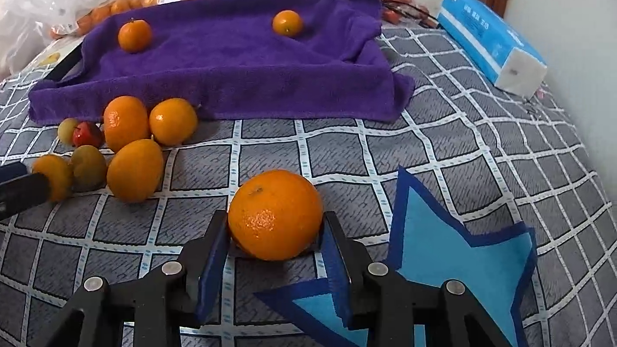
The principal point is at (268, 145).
### If the camera's axes are x right, y down, z forward, what are the coordinates of the blue tissue pack relative to the camera, in cm?
(23.5, -16.2, 24.7)

